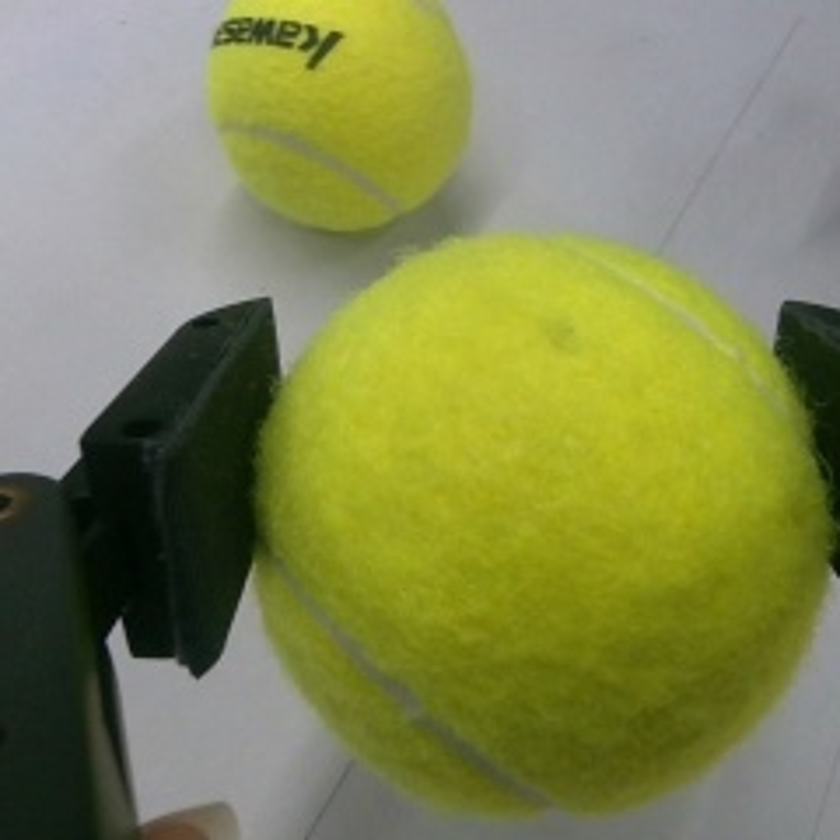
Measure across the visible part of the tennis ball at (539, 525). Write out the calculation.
Real span ≈ 6.8 cm
Edge pixels: (260, 525), (831, 525)
Span in pixels = 831 - 260 = 571 px
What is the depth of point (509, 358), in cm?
8.2
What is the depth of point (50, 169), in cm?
21.6
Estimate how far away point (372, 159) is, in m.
0.18
